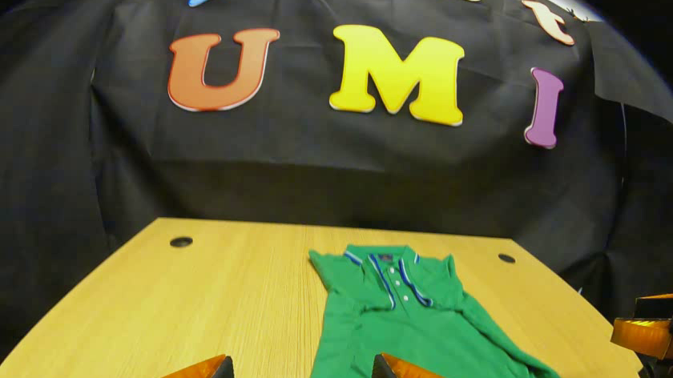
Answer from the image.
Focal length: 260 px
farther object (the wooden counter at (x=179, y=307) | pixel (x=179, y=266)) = pixel (x=179, y=266)
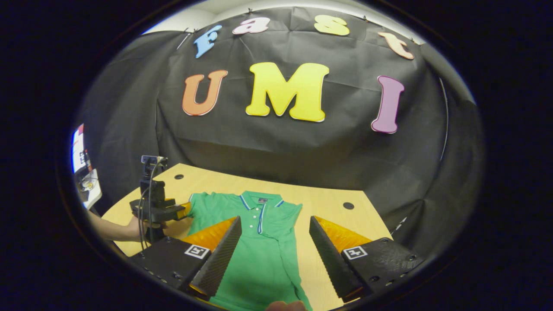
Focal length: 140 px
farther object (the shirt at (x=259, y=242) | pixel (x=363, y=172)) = pixel (x=363, y=172)
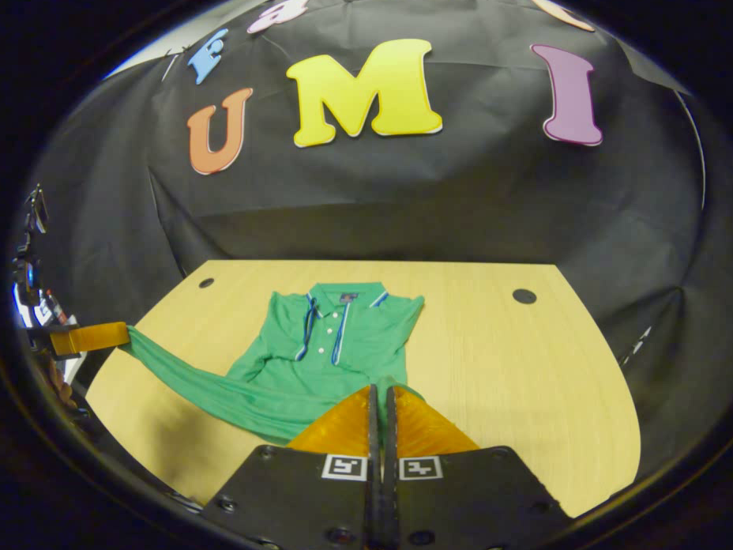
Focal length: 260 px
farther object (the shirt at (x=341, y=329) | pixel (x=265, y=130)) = pixel (x=265, y=130)
